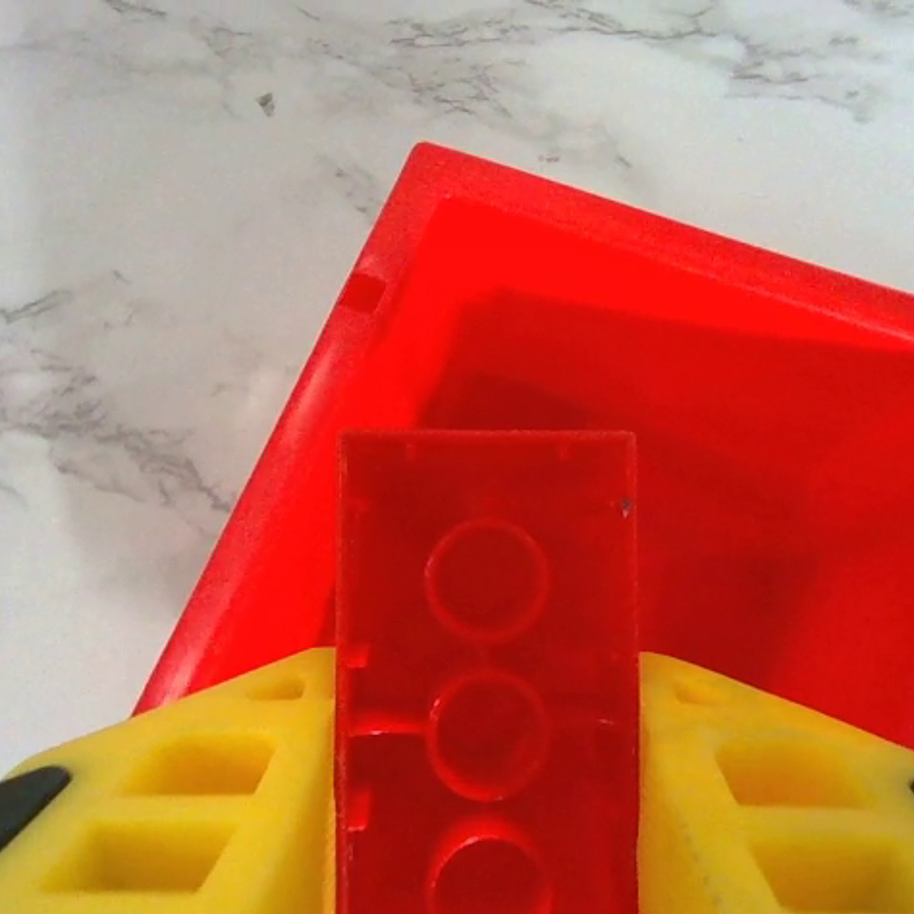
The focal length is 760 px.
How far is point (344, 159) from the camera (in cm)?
24.0
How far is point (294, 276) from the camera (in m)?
0.228
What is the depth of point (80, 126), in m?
0.248
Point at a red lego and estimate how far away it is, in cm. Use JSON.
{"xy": [486, 727], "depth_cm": 8.1}
